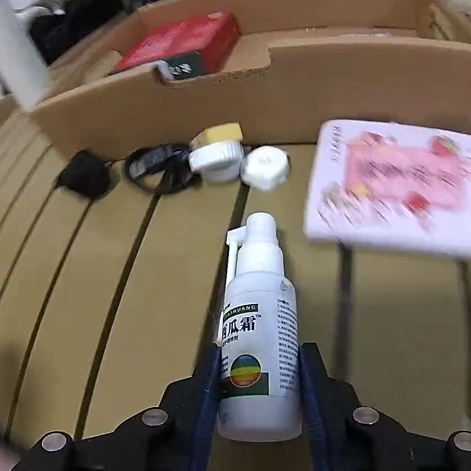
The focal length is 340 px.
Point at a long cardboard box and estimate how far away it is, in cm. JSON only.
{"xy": [281, 73], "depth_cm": 16.1}
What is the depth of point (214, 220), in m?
0.181
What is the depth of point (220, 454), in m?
0.120
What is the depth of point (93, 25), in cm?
53.8
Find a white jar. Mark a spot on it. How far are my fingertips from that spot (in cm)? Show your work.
Where the fingertips would meet: at (262, 358), depth: about 12.9 cm
White jar: at (214, 159), depth: about 17.5 cm
Forward = object depth - fingertip depth = 17.5 - 12.9 = 4.6 cm
Right of the fingertips: about -2.5 cm
Down from the fingertips: about -9.3 cm
Total distance = sqrt(forward^2 + right^2 + down^2) = sqrt(4.6^2 + (-2.5)^2 + (-9.3)^2) = 10.7 cm
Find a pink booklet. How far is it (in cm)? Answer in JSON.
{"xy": [411, 188], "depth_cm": 14.5}
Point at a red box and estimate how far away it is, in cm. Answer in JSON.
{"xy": [183, 42], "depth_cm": 25.3}
